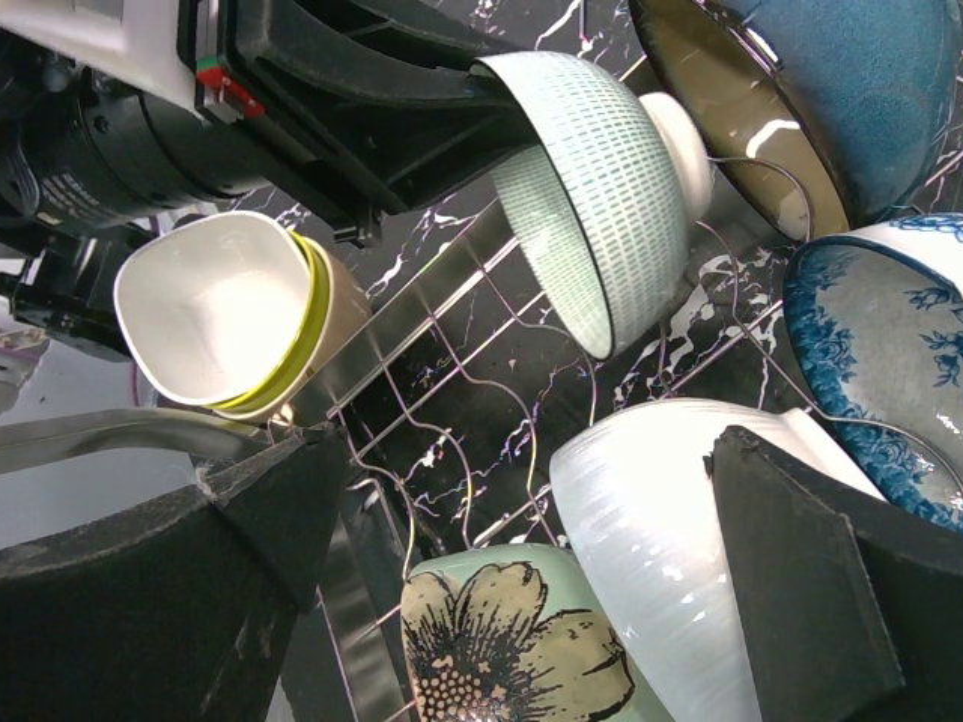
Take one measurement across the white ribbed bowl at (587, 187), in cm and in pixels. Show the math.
Physical size: about 9.4 cm
Edges: (527, 52), (652, 322)
Size in pixels = sqrt((652 - 527)^2 + (322 - 52)^2) = 298 px
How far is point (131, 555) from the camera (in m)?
0.077
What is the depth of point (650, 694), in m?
0.164
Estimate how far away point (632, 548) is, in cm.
14.9
